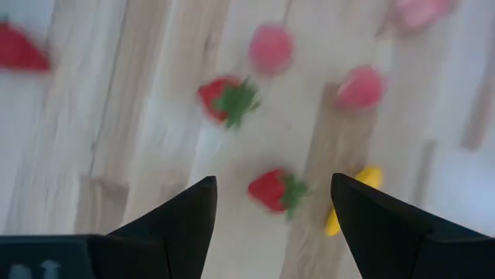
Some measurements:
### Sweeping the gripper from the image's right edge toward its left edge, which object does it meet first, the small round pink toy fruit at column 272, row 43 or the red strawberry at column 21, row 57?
the small round pink toy fruit

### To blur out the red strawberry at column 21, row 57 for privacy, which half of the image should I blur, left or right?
left

